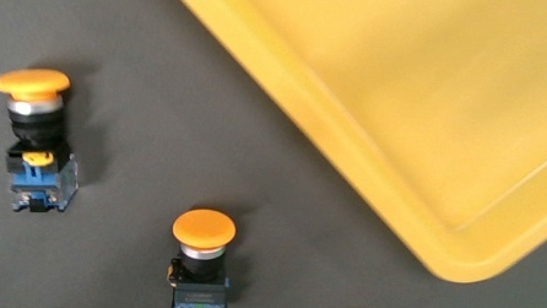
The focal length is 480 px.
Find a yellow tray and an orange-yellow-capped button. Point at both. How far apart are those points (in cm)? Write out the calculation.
Yellow tray: at (423, 10), depth ≈ 27.6 cm
Orange-yellow-capped button: at (202, 230), depth ≈ 29.5 cm
Difference across the image ≈ 18.4 cm
Depth difference = 29.5 − 27.6 = 1.9 cm
Total distance = √(difference across the image² + depth difference²) = √(18.4² + 1.9²) = 18.5 cm
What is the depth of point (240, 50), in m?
0.249
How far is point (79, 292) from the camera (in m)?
0.336
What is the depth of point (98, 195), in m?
0.310
